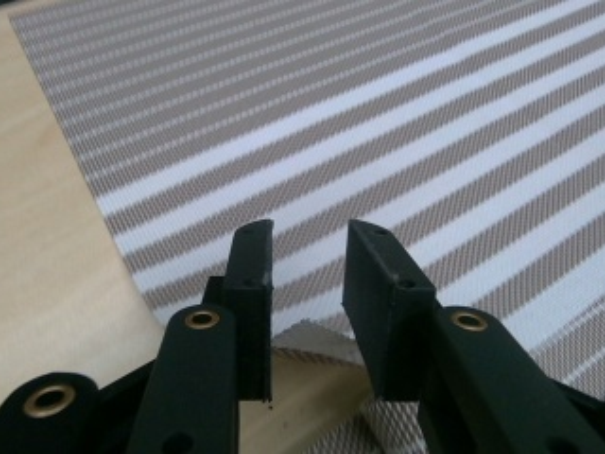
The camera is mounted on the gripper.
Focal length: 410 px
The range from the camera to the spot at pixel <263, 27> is 25.3 cm.
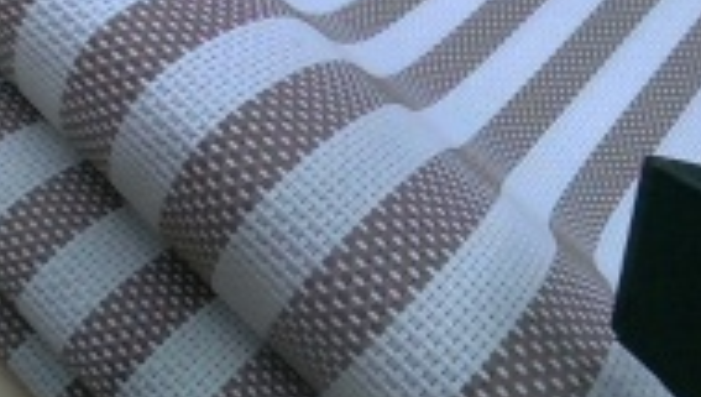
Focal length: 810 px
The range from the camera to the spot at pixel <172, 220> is 11.9 cm.
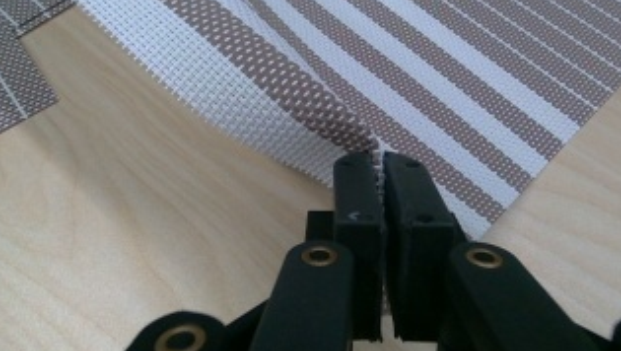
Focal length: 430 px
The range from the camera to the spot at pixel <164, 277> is 14.1 cm.
